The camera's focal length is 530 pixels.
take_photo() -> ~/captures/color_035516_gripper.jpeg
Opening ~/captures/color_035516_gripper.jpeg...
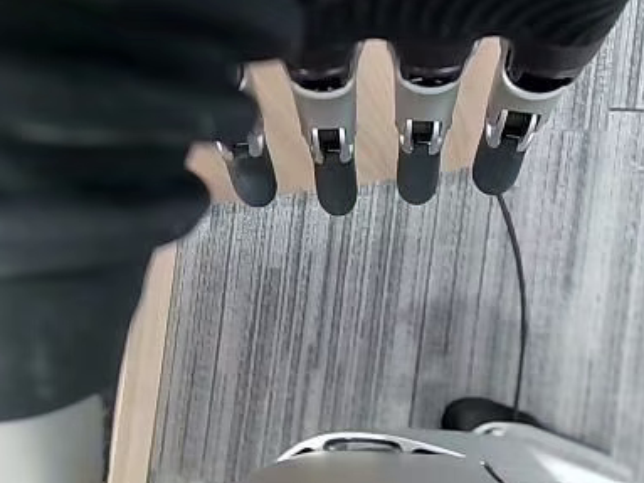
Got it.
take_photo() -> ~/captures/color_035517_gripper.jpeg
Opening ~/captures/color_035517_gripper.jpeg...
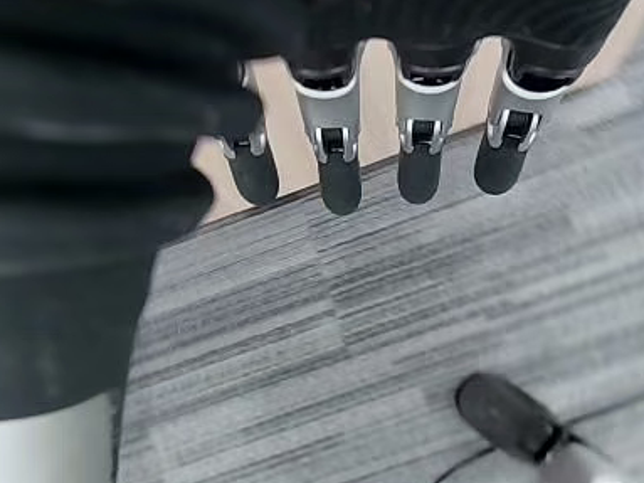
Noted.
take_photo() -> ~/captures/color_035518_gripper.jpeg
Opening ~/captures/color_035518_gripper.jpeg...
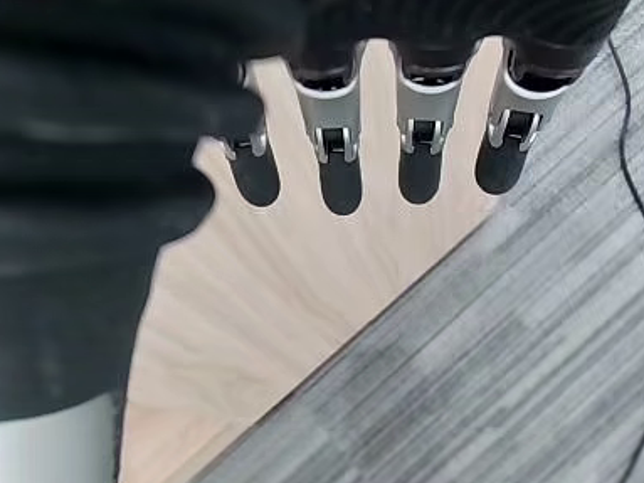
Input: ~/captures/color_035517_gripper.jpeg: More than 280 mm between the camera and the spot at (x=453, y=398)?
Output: Yes.
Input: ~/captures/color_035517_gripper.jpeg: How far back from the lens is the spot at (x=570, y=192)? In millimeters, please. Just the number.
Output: 599
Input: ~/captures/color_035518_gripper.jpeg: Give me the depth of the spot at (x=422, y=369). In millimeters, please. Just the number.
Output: 652
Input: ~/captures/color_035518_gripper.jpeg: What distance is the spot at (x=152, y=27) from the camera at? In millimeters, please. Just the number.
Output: 54
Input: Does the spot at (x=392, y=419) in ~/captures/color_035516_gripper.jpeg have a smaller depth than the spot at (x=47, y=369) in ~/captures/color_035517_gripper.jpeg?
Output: No.
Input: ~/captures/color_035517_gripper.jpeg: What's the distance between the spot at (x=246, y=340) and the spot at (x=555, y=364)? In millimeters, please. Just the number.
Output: 343
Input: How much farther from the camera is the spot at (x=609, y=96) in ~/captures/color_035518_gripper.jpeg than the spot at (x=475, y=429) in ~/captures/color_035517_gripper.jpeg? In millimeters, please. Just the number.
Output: 189
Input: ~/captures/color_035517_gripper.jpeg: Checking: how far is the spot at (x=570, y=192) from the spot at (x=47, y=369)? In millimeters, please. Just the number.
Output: 621
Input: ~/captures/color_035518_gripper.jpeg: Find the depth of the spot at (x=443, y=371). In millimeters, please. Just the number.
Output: 647
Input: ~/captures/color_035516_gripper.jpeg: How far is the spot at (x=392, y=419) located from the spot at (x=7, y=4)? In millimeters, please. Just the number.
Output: 594
